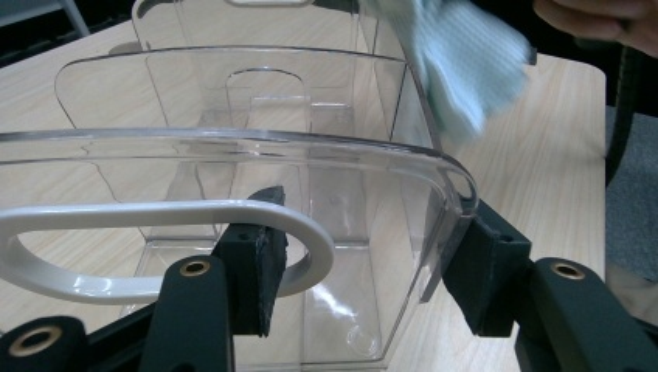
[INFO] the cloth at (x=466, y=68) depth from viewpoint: 7in
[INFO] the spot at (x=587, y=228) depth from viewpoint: 9in
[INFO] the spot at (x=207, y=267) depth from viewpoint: 3in
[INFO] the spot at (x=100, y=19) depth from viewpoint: 79in
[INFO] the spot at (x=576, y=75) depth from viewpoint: 15in
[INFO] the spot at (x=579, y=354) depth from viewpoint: 2in
